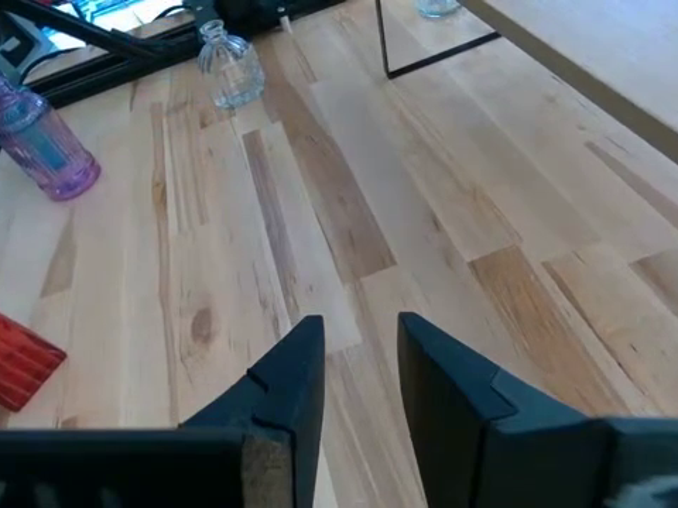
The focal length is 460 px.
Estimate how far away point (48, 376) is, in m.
0.351
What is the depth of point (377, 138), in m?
0.433
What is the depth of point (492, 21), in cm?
25.5
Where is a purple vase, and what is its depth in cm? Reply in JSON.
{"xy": [28, 129], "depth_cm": 44.1}
